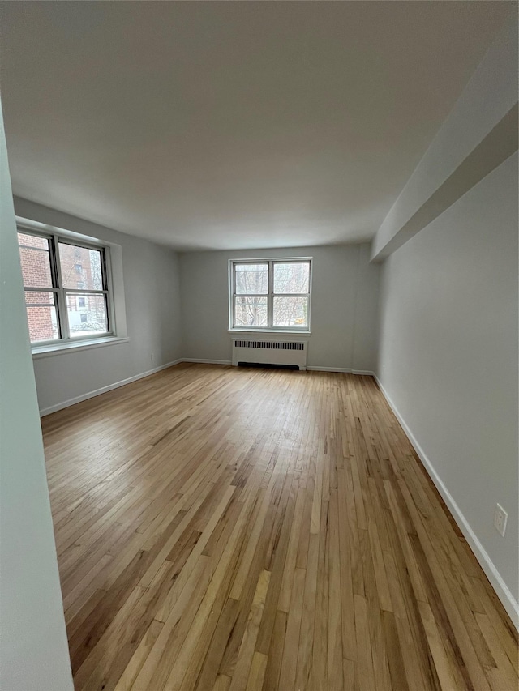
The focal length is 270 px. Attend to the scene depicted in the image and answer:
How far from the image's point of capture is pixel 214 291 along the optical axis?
5848 mm

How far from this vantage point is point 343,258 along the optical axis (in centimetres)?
511

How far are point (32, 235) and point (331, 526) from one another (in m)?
4.43

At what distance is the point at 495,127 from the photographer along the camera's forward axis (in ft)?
3.64

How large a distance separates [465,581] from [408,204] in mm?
2627

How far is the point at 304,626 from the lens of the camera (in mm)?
1126

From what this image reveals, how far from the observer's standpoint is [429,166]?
1831 millimetres

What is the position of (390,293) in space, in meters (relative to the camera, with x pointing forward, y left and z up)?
(3.95, -1.94, 0.77)

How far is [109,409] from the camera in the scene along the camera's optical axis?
11.4 ft

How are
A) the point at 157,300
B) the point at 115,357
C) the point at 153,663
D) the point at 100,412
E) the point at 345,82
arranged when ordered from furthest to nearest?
the point at 157,300
the point at 115,357
the point at 100,412
the point at 345,82
the point at 153,663

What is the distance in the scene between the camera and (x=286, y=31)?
1.07 m

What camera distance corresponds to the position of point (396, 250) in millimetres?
3646

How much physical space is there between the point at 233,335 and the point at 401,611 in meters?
5.01

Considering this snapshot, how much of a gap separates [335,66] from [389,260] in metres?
3.32

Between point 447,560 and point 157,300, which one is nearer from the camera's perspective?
point 447,560

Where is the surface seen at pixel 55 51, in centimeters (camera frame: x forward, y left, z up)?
(117, 90, 129)

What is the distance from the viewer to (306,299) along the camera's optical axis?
555 centimetres

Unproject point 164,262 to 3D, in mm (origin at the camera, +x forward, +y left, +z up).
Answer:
(5422, 1939, 1683)

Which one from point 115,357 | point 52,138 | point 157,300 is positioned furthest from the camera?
point 157,300

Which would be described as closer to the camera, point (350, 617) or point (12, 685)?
point (12, 685)

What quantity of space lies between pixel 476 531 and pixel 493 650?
523mm

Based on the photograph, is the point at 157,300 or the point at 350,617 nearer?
the point at 350,617

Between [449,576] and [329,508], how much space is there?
2.18 feet
